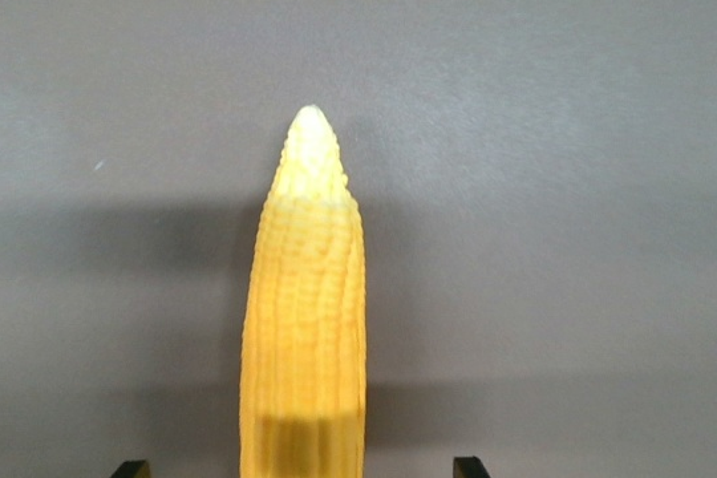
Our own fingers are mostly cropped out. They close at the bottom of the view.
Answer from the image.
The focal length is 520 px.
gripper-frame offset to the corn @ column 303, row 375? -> left: 0.1cm, up: 2.7cm, forward: 1.0cm
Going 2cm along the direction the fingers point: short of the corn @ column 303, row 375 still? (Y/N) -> N
